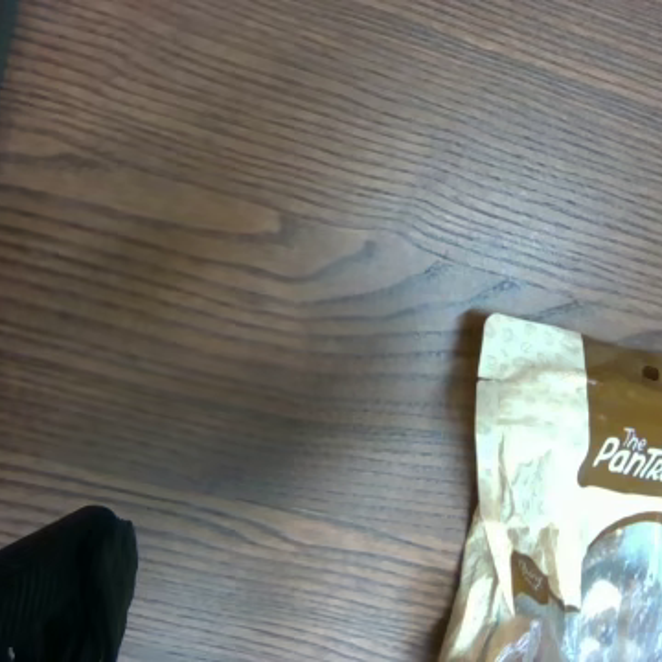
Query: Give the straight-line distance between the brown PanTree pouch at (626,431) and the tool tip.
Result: 0.164 m.
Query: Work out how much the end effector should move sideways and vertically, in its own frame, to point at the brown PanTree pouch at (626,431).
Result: Right by 0.084 m / down by 0.067 m.
